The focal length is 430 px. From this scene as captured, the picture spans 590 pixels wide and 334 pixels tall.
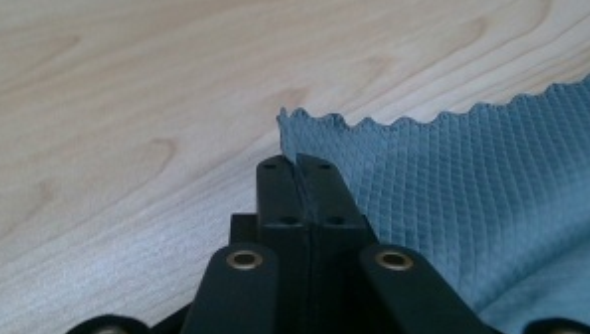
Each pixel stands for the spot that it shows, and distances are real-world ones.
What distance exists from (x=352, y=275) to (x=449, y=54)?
0.411 ft

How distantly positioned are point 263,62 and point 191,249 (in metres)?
0.077

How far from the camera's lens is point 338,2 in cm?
18.3

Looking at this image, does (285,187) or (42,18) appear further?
(42,18)

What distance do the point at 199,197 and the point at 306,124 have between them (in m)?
0.043

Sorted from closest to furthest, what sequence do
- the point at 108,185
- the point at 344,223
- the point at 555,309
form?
the point at 344,223 → the point at 555,309 → the point at 108,185

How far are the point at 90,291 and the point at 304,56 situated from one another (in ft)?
0.367

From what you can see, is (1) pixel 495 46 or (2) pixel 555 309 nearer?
(2) pixel 555 309

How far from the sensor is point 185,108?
15.1cm

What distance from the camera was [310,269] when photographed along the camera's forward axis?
82mm

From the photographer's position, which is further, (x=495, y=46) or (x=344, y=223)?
(x=495, y=46)

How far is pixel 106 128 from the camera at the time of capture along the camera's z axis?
0.145 meters

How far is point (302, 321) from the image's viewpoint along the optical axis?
82 millimetres

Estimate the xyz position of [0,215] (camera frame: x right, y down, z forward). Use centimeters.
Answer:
(-9.3, 1.5, 12.6)

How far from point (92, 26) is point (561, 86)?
0.181m

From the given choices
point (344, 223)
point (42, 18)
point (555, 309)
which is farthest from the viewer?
point (42, 18)

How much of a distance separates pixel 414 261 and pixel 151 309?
0.078m

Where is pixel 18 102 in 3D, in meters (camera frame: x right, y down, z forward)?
(-0.101, -0.024, 0.146)

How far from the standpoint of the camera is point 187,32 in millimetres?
169

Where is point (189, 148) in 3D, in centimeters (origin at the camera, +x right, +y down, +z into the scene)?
(-3.6, -0.6, 14.4)

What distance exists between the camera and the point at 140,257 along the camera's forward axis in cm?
12.4

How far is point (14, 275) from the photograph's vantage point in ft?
0.386

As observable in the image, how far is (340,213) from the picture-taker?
8.5 cm
